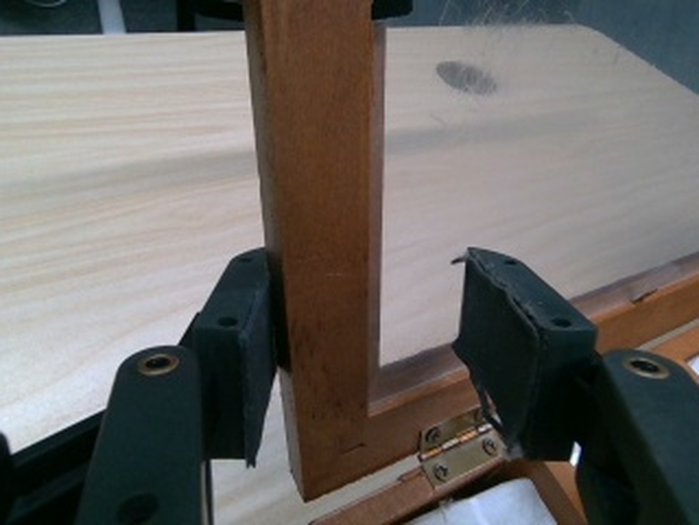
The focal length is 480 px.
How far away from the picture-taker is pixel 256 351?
3.04 inches

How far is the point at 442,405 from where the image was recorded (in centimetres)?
10.8

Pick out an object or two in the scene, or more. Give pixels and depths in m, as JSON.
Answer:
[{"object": "brass hinge", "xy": [457, 445], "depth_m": 0.122}]

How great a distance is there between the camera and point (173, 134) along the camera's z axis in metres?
0.254

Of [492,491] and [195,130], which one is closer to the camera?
[492,491]

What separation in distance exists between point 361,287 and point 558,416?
3.8 cm

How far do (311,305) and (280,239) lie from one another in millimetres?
13

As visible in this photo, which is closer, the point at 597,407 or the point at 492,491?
the point at 597,407

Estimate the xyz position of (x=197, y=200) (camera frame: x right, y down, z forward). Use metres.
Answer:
(-0.073, -0.030, 0.226)

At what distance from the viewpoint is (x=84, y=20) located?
147.0 cm

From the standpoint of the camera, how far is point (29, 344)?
0.532 feet

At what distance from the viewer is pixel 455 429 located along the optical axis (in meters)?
0.117

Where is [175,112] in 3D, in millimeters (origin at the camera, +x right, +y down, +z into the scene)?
(-99, -85, 266)

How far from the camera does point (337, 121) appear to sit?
7.2cm

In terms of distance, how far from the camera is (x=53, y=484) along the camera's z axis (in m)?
0.060

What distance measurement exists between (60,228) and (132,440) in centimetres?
17.7

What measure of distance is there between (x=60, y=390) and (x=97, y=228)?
0.075 m

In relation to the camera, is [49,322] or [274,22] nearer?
[274,22]
